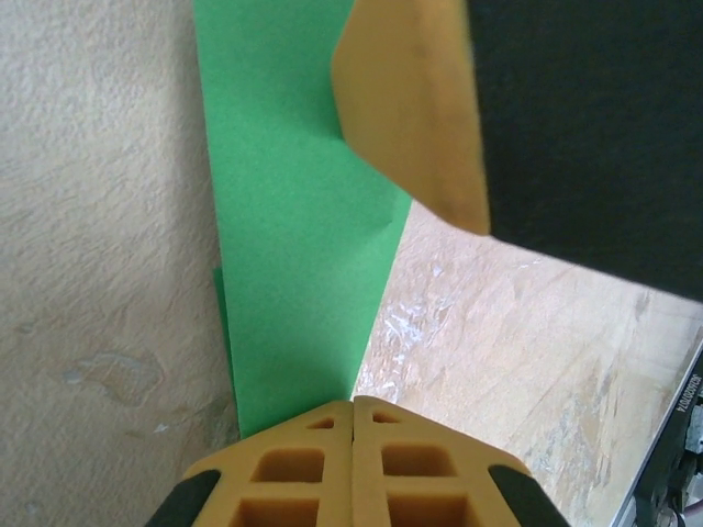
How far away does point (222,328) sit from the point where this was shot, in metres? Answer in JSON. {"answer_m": 0.08}
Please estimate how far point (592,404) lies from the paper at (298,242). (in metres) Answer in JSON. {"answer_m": 0.21}
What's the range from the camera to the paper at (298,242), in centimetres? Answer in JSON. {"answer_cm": 8}
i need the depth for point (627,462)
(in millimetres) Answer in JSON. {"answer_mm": 273}
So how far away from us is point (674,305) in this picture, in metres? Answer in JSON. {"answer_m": 0.30}
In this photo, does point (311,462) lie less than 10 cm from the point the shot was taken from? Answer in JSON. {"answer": true}
